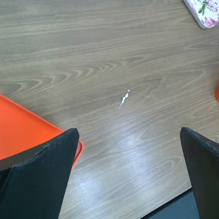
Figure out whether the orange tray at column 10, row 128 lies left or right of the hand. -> Left
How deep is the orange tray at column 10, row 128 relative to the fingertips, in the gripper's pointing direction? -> 7.5cm
